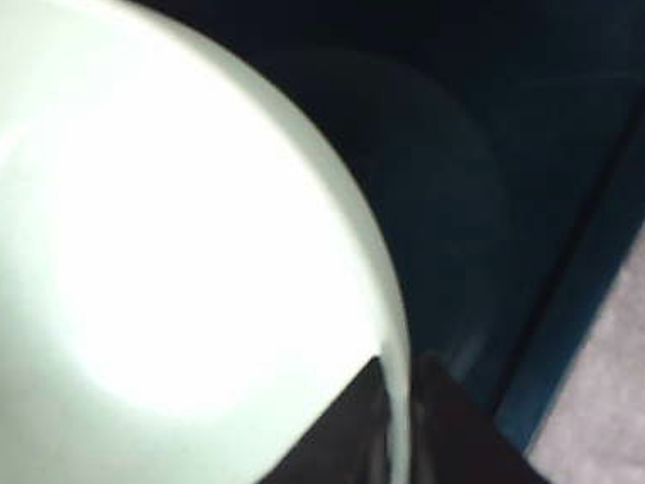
So how far away from us is the spot at pixel column 369, row 261 in this picture? 0.109 meters.
Tell me if the spot at pixel column 229, row 131 is farther away than the spot at pixel column 403, row 66. Yes or no? No.
Is the gap between the camera and the spot at pixel column 589, row 44 smaller than 0.3 meters? Yes or no? Yes.
Check: the spot at pixel column 630, row 391 nearer than 0.4 meters to camera? Yes or no? Yes.
